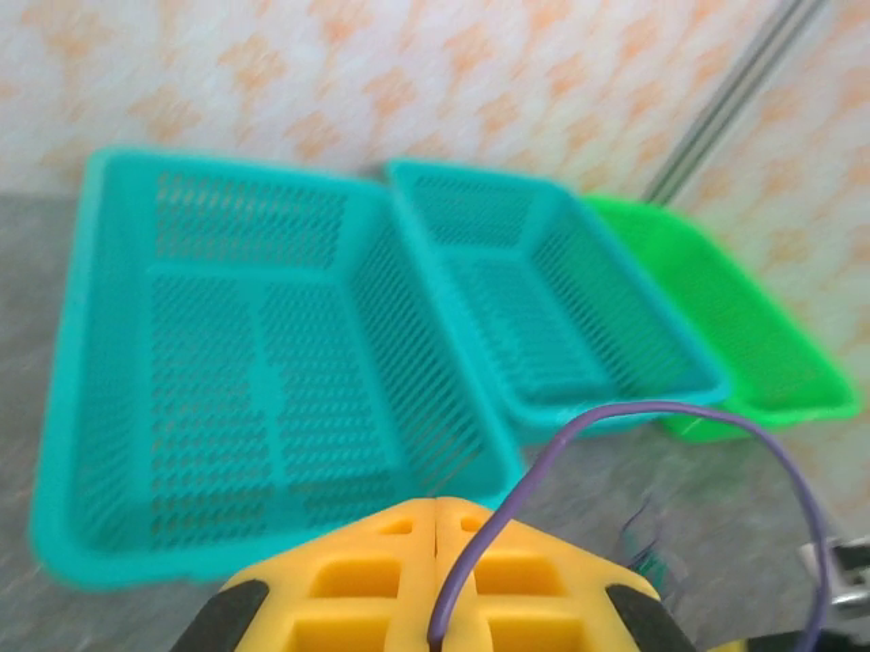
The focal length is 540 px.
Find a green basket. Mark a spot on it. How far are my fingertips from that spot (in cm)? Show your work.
Where the fingertips would meet: at (435, 525), depth ≈ 9.4 cm
Green basket: at (786, 383), depth ≈ 67.0 cm
Forward = object depth − fingertip depth = 67.0 − 9.4 = 57.6 cm
Right of the fingertips ≈ 45.1 cm
Down from the fingertips ≈ 3.7 cm
Straight-line distance = √(forward² + right² + down²) = √(57.6² + 45.1² + 3.7²) = 73.2 cm
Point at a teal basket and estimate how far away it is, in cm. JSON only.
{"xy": [264, 386], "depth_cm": 44.0}
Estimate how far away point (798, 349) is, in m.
0.665
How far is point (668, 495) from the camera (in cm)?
52.6
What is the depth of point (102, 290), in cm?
35.2
